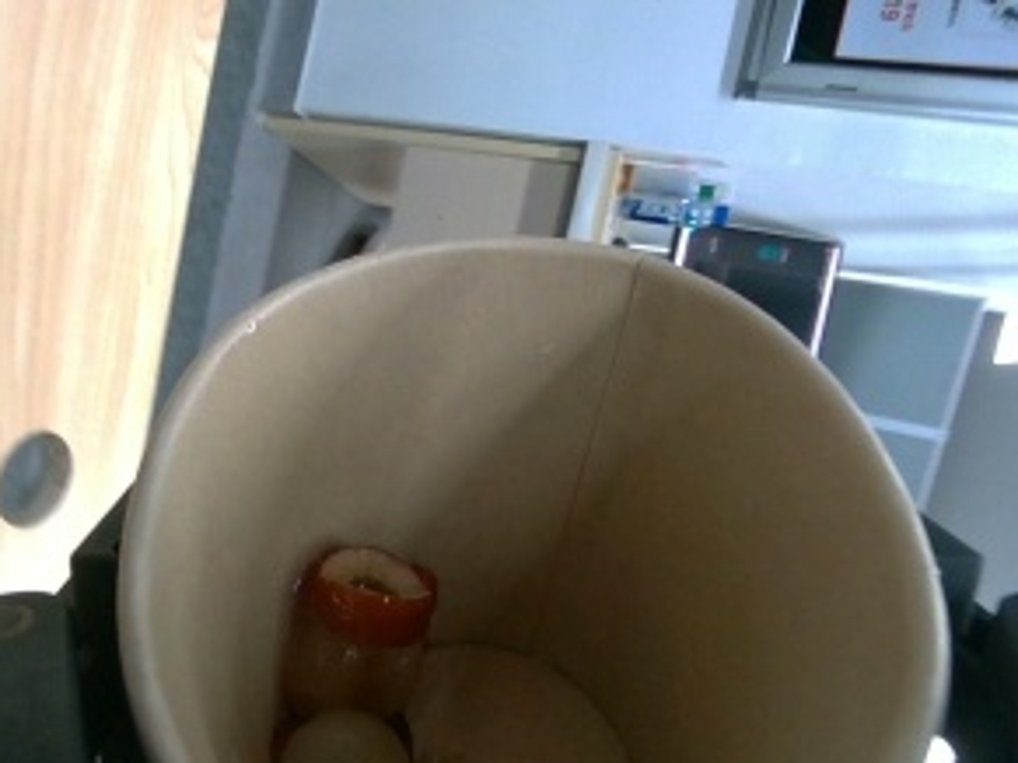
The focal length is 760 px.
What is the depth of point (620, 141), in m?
1.362
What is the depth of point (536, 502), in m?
0.134
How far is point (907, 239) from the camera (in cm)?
151.9
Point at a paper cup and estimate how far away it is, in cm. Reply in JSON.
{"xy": [522, 526], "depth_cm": 13.8}
